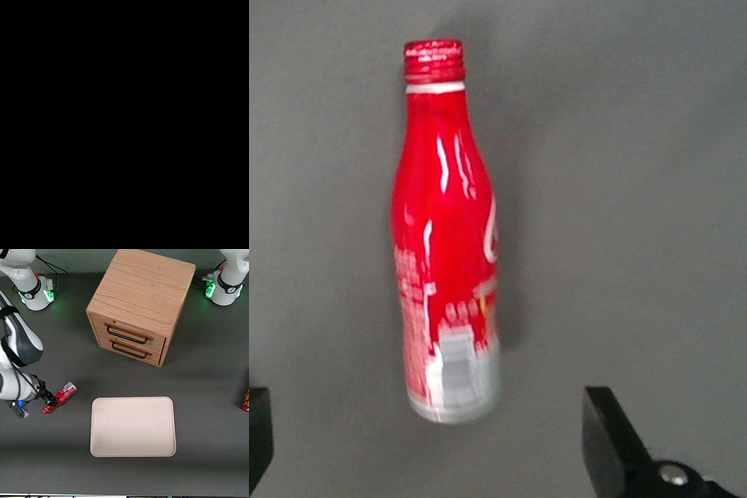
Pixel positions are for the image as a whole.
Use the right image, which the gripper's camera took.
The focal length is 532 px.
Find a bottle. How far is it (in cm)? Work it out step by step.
Position in the image: (446, 256)
Edges: (432, 40), (455, 422)
Apparent span = sqrt((455 - 432)**2 + (422 - 40)**2) = 383 px
Physical span ~ 17.8 cm
Distance = focal length * physical span / apparent span = 532 * 17.8 / 383 = 24.7 cm
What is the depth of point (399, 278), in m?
0.251
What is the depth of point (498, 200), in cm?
28.4
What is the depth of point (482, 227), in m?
0.236
